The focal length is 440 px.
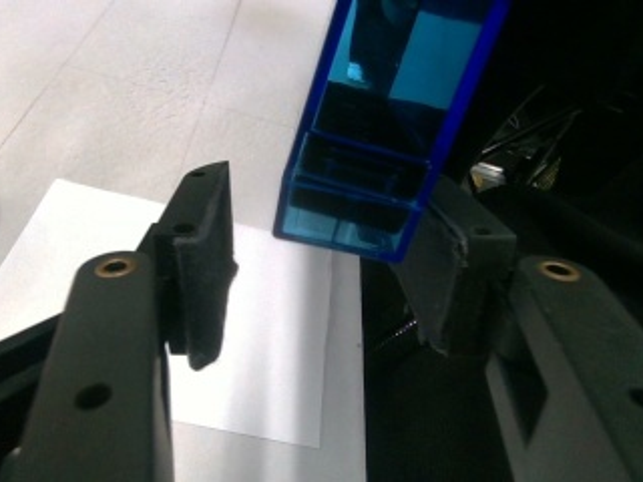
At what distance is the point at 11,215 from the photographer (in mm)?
189

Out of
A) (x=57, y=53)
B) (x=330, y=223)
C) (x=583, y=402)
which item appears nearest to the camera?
(x=583, y=402)

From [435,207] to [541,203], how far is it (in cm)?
27.4

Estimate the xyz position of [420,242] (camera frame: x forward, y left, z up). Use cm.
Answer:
(10.0, -2.2, 0.0)

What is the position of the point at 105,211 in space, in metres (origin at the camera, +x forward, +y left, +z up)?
(0.207, 0.108, 0.015)

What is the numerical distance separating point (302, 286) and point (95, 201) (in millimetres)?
113

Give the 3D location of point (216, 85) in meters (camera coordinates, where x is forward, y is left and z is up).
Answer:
(0.298, 0.074, 0.109)

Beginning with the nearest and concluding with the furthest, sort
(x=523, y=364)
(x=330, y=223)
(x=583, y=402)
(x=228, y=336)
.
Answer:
(x=583, y=402)
(x=523, y=364)
(x=330, y=223)
(x=228, y=336)

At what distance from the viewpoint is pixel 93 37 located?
28.7cm

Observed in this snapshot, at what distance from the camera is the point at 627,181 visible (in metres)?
0.326

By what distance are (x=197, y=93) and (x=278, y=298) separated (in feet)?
0.522

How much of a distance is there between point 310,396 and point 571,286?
0.446 ft

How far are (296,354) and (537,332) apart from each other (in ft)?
0.462

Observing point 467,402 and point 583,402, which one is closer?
point 583,402

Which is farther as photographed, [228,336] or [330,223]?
[228,336]

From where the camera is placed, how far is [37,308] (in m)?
0.169

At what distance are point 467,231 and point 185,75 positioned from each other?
266 millimetres

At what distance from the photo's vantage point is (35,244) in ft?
0.607

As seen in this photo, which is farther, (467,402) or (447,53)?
(467,402)

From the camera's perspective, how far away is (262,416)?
0.176m

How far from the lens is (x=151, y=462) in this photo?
4.5 centimetres

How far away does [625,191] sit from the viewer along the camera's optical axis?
12.71 inches

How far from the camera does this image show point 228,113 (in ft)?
0.929
